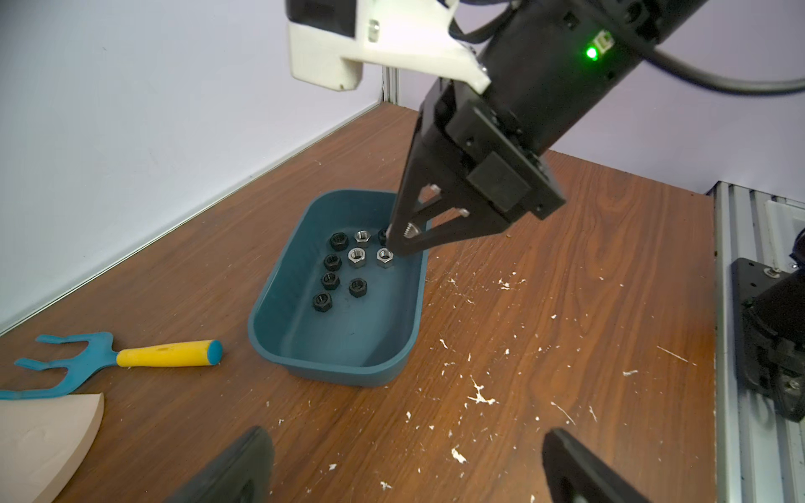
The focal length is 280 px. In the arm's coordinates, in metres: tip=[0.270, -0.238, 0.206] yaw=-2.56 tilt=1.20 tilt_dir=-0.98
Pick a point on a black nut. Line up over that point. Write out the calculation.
Black nut: at (356, 285)
Spot straight below the gripper: (409, 500)
Error right in the image ≈ -0.065 m
Error up in the image ≈ 0.209 m
Image right, in the arm's axes = (cos(yaw), sin(yaw)) = (cos(-2.56), sin(-2.56)) = (-0.836, -0.549)
Image up, in the arm's axes = (-sin(yaw), cos(yaw)) = (0.549, -0.836)
Move = error right × image right + error up × image up = -0.065 × (-0.836, -0.549) + 0.209 × (0.549, -0.836) = (0.169, -0.139) m
Target = tip + move = (0.270, -0.238) + (0.169, -0.139) = (0.439, -0.377) m
Length of the move = √(0.169² + (-0.139)²) = 0.219 m
Lined up before moving (within 0.02 m)? 0.219 ≥ 0.02, so no
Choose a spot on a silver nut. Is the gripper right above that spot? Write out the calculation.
Silver nut: at (356, 255)
Spot straight below the gripper: (409, 500)
Error right in the image ≈ -0.070 m
Error up in the image ≈ 0.259 m
Image right, in the arm's axes = (cos(yaw), sin(yaw)) = (cos(-2.56), sin(-2.56)) = (-0.836, -0.549)
Image up, in the arm's axes = (-sin(yaw), cos(yaw)) = (0.549, -0.836)
Move = error right × image right + error up × image up = -0.070 × (-0.836, -0.549) + 0.259 × (0.549, -0.836) = (0.201, -0.178) m
Target = tip + move = (0.270, -0.238) + (0.201, -0.178) = (0.471, -0.416) m
Length of the move = √(0.201² + (-0.178)²) = 0.268 m
Lined up (within 0.02 m)? 0.268 ≥ 0.02, so no
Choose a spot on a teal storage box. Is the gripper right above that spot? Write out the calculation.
Teal storage box: at (350, 344)
Spot straight below the gripper: (409, 500)
Error right in the image ≈ -0.064 m
Error up in the image ≈ 0.133 m
Image right, in the arm's axes = (cos(yaw), sin(yaw)) = (cos(-2.56), sin(-2.56)) = (-0.836, -0.549)
Image up, in the arm's axes = (-sin(yaw), cos(yaw)) = (0.549, -0.836)
Move = error right × image right + error up × image up = -0.064 × (-0.836, -0.549) + 0.133 × (0.549, -0.836) = (0.127, -0.076) m
Target = tip + move = (0.270, -0.238) + (0.127, -0.076) = (0.397, -0.314) m
Length of the move = √(0.127² + (-0.076)²) = 0.148 m
Lined up (within 0.02 m)? 0.148 ≥ 0.02, so no
